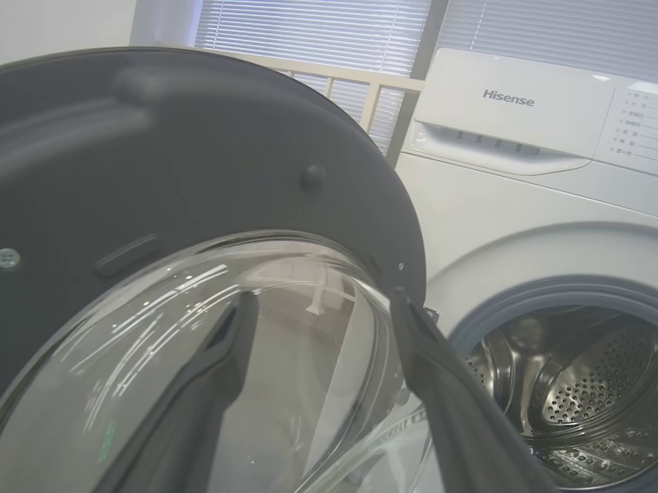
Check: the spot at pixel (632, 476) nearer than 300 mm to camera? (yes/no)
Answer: no
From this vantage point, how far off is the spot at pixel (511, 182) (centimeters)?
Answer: approximately 36.2 cm
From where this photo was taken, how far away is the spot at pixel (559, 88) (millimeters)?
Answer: approximately 342 mm
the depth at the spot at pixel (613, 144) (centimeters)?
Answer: approximately 32.8 cm
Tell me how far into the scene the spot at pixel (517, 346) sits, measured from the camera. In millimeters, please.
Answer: approximately 632 mm
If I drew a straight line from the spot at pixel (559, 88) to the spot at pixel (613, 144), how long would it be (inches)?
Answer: approximately 3.1 in
